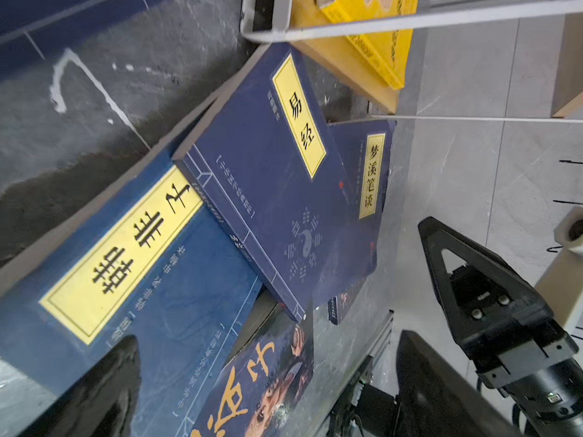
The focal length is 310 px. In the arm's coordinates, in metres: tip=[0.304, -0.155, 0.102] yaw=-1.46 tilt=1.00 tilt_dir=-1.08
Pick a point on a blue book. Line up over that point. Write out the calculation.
Blue book: pixel (126, 289)
Spot straight below the gripper: (129, 287)
Error right in the picture ≈ -0.001 m
Error up in the picture ≈ -0.001 m
Picture right, in the arm's axes = (cos(yaw), sin(yaw)) = (cos(-1.46), sin(-1.46)) = (0.111, -0.994)
Picture up, in the arm's axes = (-sin(yaw), cos(yaw)) = (0.994, 0.111)
Move = error right × picture right + error up × picture up = -0.001 × (0.111, -0.994) + (-0.001) × (0.994, 0.111) = (-0.001, 0.001) m
New position = tip + move = (0.304, -0.155) + (-0.001, 0.001) = (0.303, -0.154) m
Length of the move = √((-0.001)² + 0.001²) = 0.001 m
Lined up to begin with (within 0.02 m)? 0.001 < 0.02, so yes
